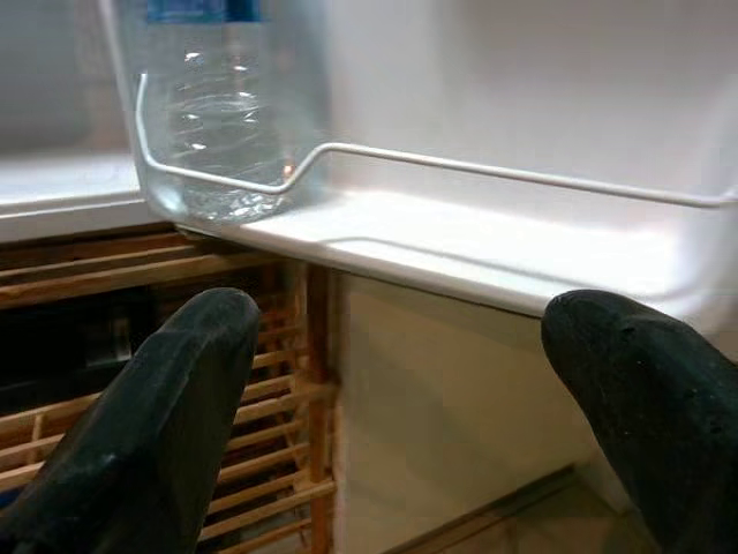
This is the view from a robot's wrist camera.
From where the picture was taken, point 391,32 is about 25.6 cm away.
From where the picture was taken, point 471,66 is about 24.1 cm away.
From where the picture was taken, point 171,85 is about 26.7 cm away.
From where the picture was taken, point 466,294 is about 22.3 cm away.
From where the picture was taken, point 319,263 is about 26.3 cm away.
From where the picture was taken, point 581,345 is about 8.7 cm away.
